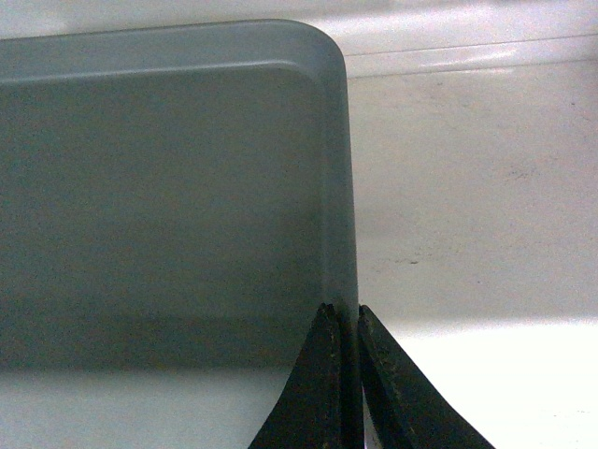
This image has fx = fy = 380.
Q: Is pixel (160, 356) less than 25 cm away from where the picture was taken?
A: yep
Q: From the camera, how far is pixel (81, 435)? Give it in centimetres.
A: 9.7
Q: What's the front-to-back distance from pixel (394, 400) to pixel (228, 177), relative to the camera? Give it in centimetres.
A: 6.8
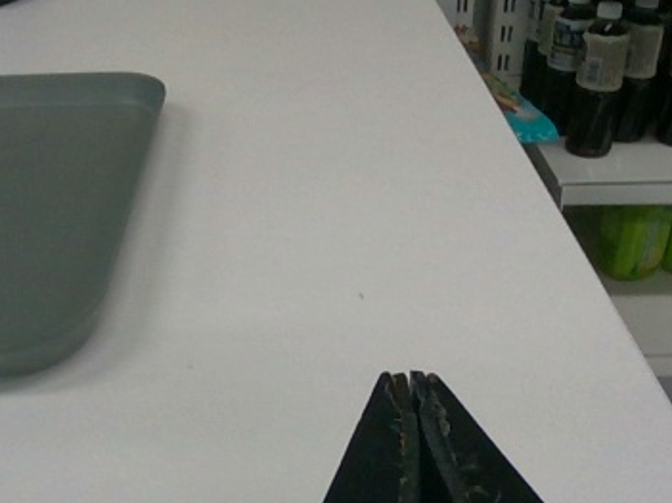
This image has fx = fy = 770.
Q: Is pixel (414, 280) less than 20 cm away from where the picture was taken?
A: nope
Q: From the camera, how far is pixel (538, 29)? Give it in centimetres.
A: 120.6
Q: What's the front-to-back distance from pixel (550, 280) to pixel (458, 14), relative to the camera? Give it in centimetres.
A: 94.4
